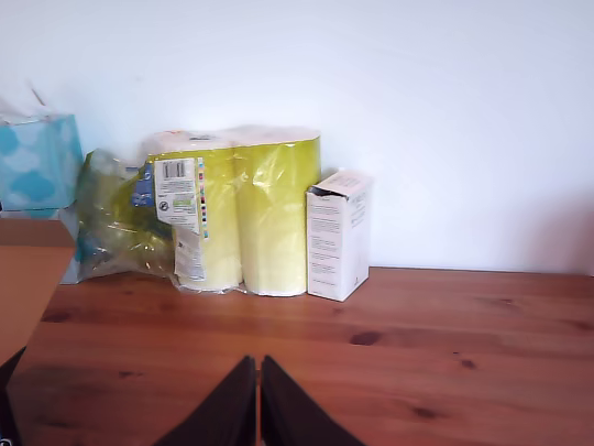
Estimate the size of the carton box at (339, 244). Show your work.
Real size ≈ 17.4 cm
Endpoints: (339, 172), (339, 300)
Apparent size = 300 − 172 = 128 px
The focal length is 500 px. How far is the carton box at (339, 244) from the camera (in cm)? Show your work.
Distance = focal length × real size / apparent size = 500 × 17.4 / 128 = 68.0 cm
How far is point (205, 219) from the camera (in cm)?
65.9
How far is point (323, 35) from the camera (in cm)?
65.7
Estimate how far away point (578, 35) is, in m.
0.596
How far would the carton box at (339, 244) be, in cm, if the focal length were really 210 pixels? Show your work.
Distance = focal length × real size / apparent size = 210 × 17.4 / 128 = 28.5 cm
